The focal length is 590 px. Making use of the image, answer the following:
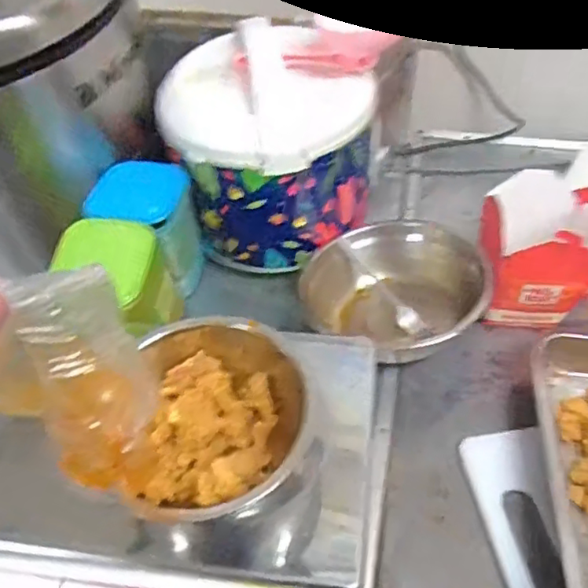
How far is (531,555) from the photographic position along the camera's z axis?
529 millimetres

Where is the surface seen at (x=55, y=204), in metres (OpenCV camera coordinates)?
(-0.300, -0.112, 0.744)

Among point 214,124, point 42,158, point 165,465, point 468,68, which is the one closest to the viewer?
point 165,465

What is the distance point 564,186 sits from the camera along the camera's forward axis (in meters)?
0.642

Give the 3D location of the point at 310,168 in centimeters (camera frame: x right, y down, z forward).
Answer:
(1.7, -13.4, 63.3)

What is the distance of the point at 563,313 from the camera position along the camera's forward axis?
2.151 feet

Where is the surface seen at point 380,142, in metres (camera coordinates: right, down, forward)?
(0.126, -0.221, 0.866)

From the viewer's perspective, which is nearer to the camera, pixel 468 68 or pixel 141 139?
pixel 141 139

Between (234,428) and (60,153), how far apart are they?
42.3 cm

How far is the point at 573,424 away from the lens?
1.921 feet

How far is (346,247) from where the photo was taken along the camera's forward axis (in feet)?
2.391

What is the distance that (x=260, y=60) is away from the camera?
0.633m

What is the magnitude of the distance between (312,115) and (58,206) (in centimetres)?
34.9

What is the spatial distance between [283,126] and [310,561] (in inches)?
16.29

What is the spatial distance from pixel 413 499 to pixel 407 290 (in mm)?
244

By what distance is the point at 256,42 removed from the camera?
0.647m

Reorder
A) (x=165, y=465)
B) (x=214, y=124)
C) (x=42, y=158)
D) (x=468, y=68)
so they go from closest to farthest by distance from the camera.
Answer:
(x=165, y=465) < (x=214, y=124) < (x=42, y=158) < (x=468, y=68)

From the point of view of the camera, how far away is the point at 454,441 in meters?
0.611

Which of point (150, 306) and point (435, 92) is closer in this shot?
point (150, 306)

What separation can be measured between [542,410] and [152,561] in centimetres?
38.2

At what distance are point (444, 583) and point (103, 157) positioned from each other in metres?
0.619

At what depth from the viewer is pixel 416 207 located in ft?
2.795

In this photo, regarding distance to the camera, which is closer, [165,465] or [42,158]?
[165,465]
